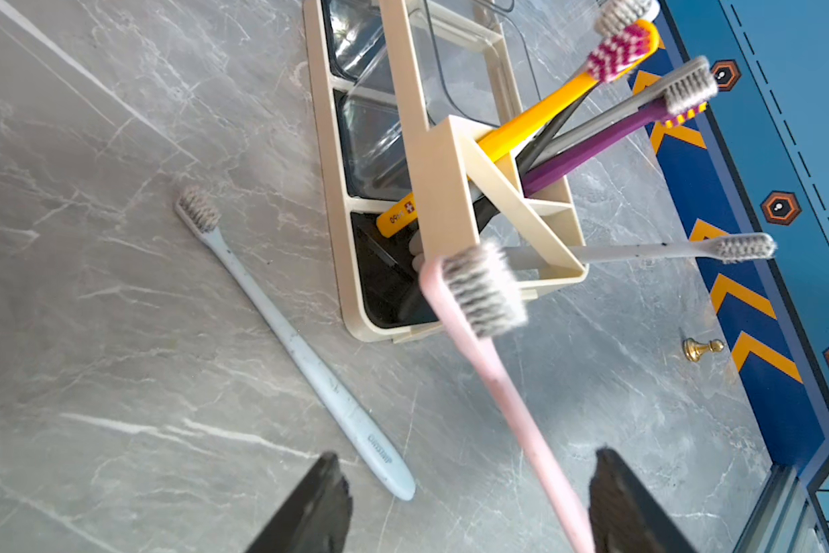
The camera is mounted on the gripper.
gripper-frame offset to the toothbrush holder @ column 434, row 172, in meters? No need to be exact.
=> left 0.02 meters, up 0.01 meters and forward 0.13 meters
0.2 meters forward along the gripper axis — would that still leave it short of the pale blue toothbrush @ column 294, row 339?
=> nope
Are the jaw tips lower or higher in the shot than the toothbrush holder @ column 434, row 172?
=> lower
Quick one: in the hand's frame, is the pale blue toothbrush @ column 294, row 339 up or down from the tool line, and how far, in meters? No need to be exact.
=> down 0.06 meters
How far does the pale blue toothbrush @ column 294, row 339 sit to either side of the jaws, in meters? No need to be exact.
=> left 0.09 meters
